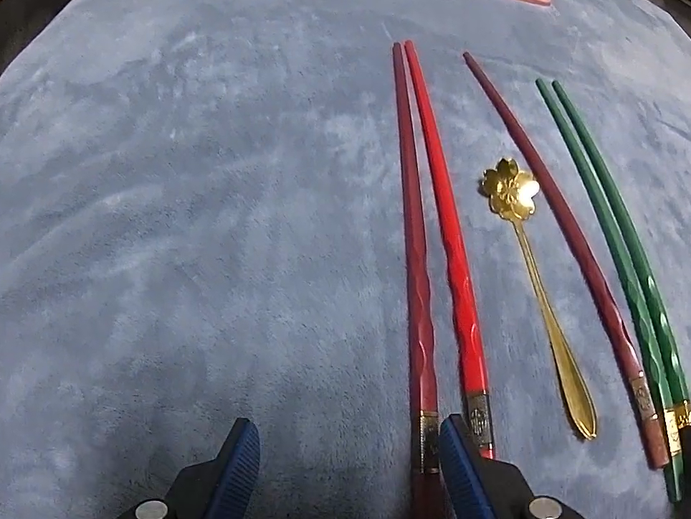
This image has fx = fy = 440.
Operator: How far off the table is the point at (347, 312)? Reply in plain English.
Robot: It's 0.0 cm up.
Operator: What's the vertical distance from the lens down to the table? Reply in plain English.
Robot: It's 13.6 cm up.
